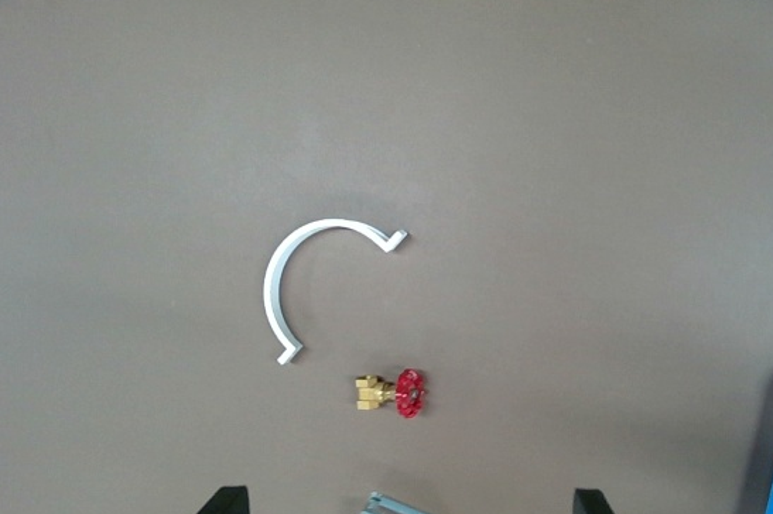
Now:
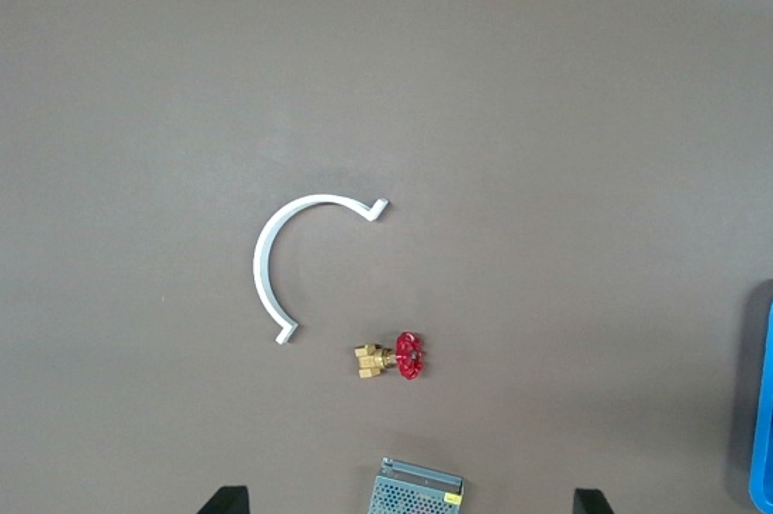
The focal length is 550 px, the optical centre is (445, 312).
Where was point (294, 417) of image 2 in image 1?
[287, 439]
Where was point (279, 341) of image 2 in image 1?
[280, 361]
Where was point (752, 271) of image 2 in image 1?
out of view
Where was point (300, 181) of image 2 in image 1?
[321, 202]
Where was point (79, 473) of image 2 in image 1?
[70, 465]
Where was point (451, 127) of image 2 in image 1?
[481, 165]
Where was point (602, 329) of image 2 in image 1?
[613, 391]
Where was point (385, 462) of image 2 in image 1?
[373, 496]
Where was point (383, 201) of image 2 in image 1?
[402, 233]
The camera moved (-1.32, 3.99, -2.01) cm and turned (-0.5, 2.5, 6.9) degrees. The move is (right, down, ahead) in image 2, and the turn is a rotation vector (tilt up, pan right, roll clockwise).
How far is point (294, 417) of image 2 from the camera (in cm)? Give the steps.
Same point in image 1: (287, 439)
Lens distortion: small
Without the rotation = (287, 439) rotated by (0.5, -2.5, -6.9) degrees = (278, 455)
Disparity in y = 455 − 417 = 38 px
Pixels from centre = 455 − 312 = 143 px
Depth = (focal length × move down − pixels from centre × move ahead) ÷ disparity = (550 × 3.99 − 143 × (-2.01)) ÷ 38 = (2194.5 − (-287.43)) ÷ 38 = 2481.93 ÷ 38 = 65.3 cm
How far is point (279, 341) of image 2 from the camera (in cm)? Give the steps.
Same point in image 1: (280, 361)
Lens distortion: small
Without the rotation = (280, 361) rotated by (0.5, -2.5, -6.9) degrees = (261, 378)
Disparity in y = 378 − 341 = 37 px
Pixels from centre = 378 − 312 = 66 px
Depth = (focal length × move down − pixels from centre × move ahead) ÷ disparity = (550 × 3.99 − 66 × (-2.01)) ÷ 37 = (2194.5 − (-132.66)) ÷ 37 = 2327.16 ÷ 37 = 62.9 cm
